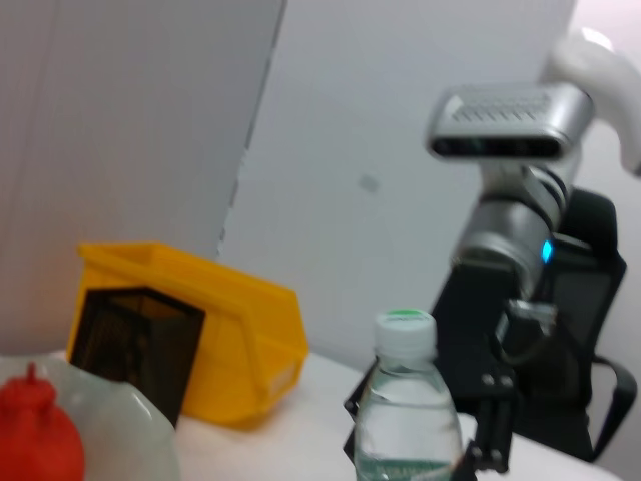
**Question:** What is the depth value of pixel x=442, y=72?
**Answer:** Approximately 84.6 centimetres.

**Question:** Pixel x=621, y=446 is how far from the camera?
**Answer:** 239.7 centimetres from the camera.

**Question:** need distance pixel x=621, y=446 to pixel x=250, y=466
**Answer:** 234.9 centimetres

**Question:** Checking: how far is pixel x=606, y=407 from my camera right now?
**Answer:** The camera is 214.8 centimetres from pixel x=606, y=407.

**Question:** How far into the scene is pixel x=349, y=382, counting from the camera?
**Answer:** 80.1 centimetres from the camera.

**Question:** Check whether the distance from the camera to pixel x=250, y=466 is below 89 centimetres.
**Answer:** yes

